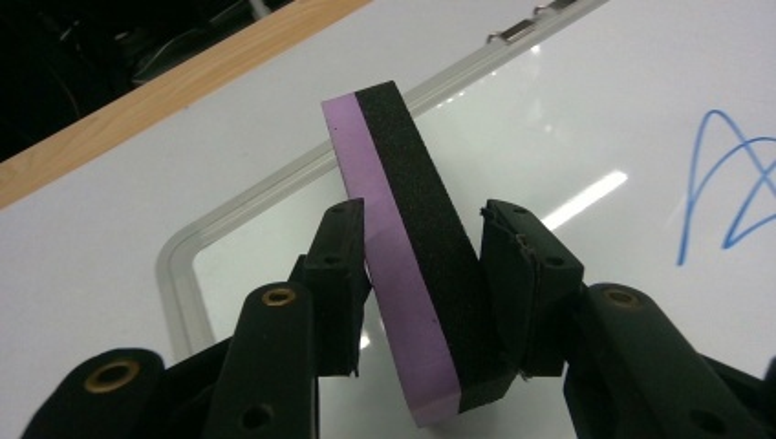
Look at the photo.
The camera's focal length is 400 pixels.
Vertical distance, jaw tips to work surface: 4.5 centimeters
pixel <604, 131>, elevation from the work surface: 0.0 centimeters
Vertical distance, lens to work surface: 14.4 centimeters
